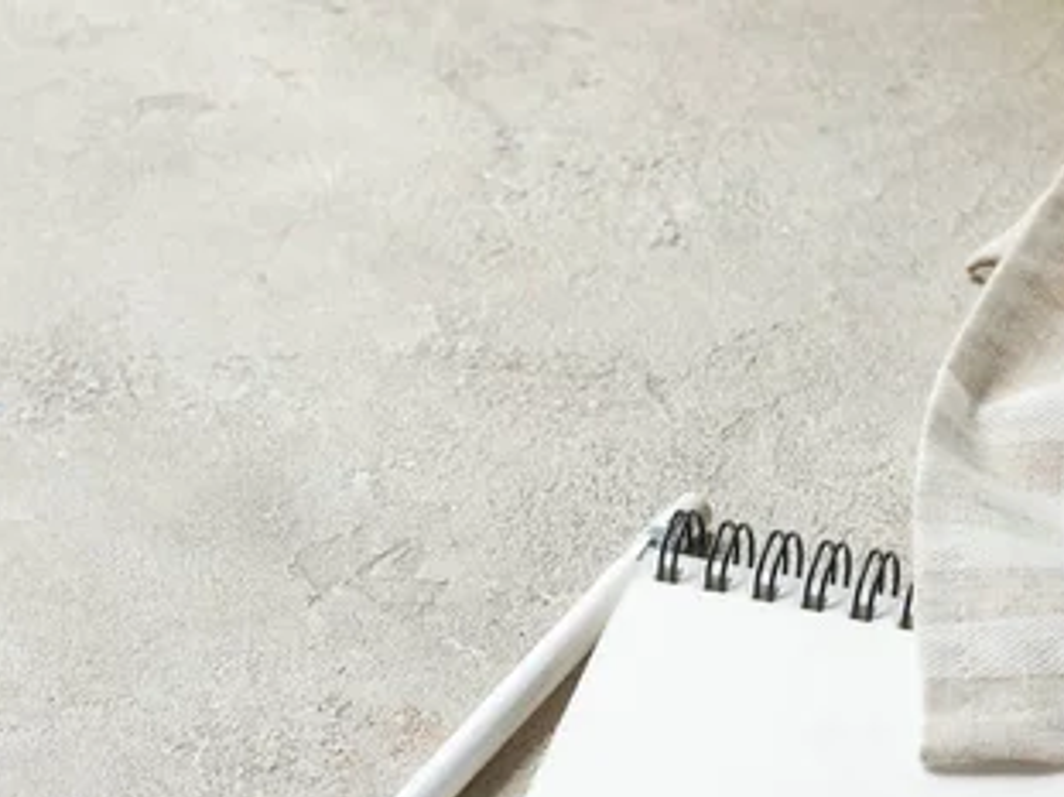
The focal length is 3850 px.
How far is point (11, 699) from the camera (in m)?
0.633
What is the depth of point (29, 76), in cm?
74.6
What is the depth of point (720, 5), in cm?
76.2
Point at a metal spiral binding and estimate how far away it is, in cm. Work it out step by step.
Location: (785, 562)
Opposite edges: (658, 538), (911, 593)
Apparent size = sqrt((911 - 658)^2 + (593 - 538)^2) = 259 px
Physical size: about 4.3 cm
Distance = focal length * physical size / apparent size = 3850 * 4.3 / 259 = 63.9 cm
